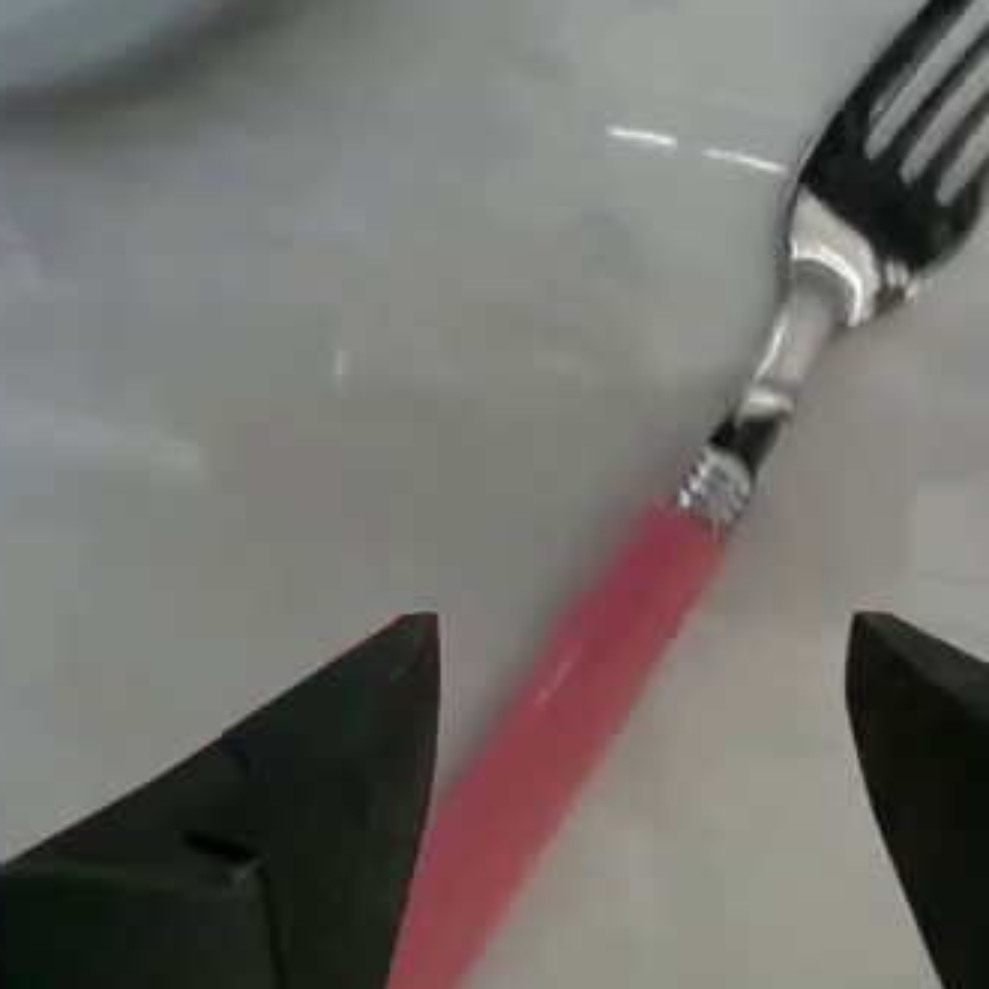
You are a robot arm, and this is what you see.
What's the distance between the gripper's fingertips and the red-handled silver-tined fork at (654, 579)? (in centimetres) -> 3.7 centimetres.
